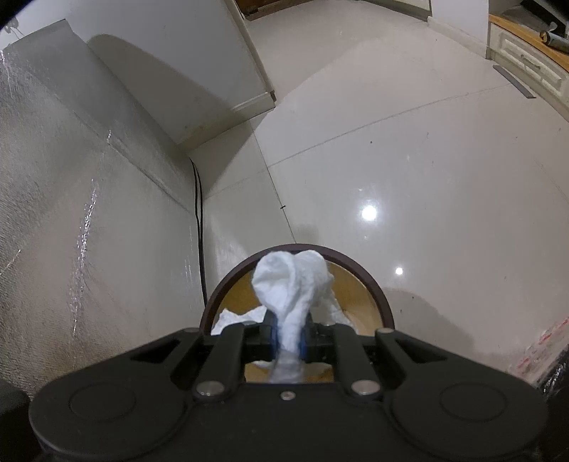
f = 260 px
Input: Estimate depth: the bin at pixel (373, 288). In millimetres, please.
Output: 286 mm
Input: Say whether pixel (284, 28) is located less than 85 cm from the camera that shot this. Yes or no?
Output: no
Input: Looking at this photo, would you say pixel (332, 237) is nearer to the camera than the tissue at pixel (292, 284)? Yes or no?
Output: no
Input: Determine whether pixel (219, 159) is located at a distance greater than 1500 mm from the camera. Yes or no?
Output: no
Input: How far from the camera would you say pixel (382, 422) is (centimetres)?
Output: 4.4 cm
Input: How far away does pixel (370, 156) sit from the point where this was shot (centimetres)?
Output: 68.3 cm
